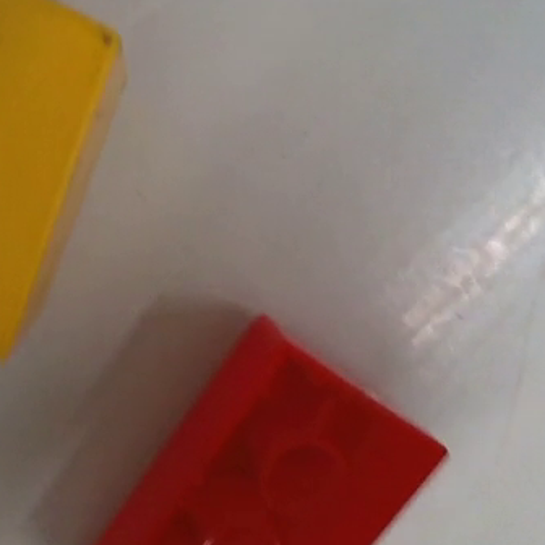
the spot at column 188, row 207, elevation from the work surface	0 inches.
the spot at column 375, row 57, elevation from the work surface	0 inches.
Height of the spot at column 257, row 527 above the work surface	1 inch.
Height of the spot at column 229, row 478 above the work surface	1 inch.
